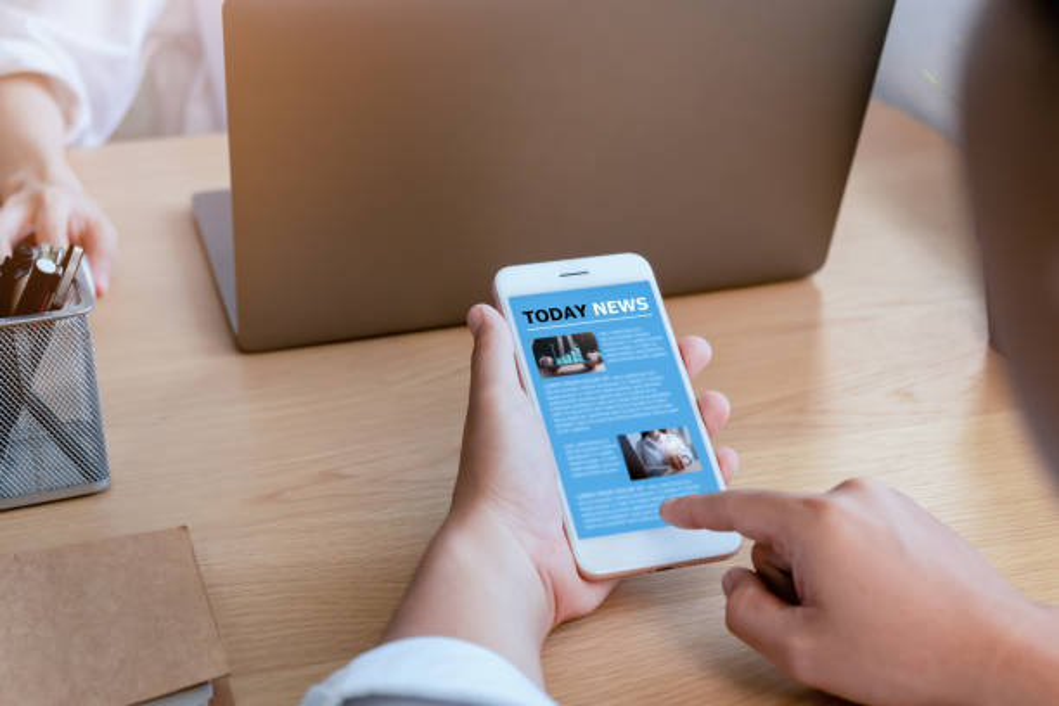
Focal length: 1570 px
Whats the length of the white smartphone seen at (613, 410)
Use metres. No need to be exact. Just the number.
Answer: 0.13
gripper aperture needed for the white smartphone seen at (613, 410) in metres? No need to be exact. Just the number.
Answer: 0.06
